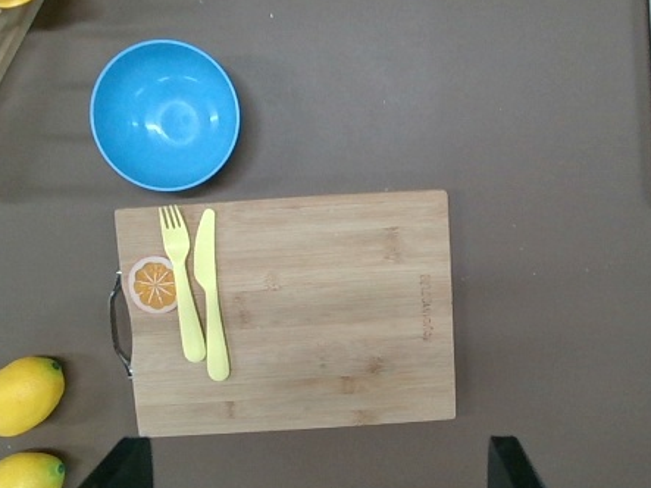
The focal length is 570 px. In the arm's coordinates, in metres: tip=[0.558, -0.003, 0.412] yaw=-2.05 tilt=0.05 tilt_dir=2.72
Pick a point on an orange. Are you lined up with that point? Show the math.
Orange: at (152, 285)
Spot straight below the gripper: (345, 239)
Error right in the picture ≈ -0.194 m
Error up in the picture ≈ -0.041 m
Picture right, in the arm's axes = (cos(yaw), sin(yaw)) = (cos(-2.05), sin(-2.05)) = (-0.461, -0.887)
Picture up, in the arm's axes = (-sin(yaw), cos(yaw)) = (0.887, -0.461)
Move = error right * picture right + error up * picture up = -0.194 * (-0.461, -0.887) + (-0.041) * (0.887, -0.461) = (0.053, 0.191) m
New position = tip + move = (0.558, -0.003) + (0.053, 0.191) = (0.611, 0.188) m
Length of the move = sqrt(0.053^2 + 0.191^2) = 0.198 m
Lined up (within 0.02 m)? 0.198 >= 0.02, so no
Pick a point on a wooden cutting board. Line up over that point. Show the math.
Wooden cutting board: at (334, 282)
Spot straight below the gripper: (345, 239)
Error right in the picture ≈ -0.013 m
Error up in the picture ≈ -0.043 m
Picture right, in the arm's axes = (cos(yaw), sin(yaw)) = (cos(-2.05), sin(-2.05)) = (-0.461, -0.887)
Picture up, in the arm's axes = (-sin(yaw), cos(yaw)) = (0.887, -0.461)
Move = error right * picture right + error up * picture up = -0.013 * (-0.461, -0.887) + (-0.043) * (0.887, -0.461) = (-0.032, 0.031) m
New position = tip + move = (0.558, -0.003) + (-0.032, 0.031) = (0.526, 0.028) m
Length of the move = sqrt((-0.032)^2 + 0.031^2) = 0.045 m
Lined up to begin with (within 0.02 m)? 0.045 >= 0.02, so no
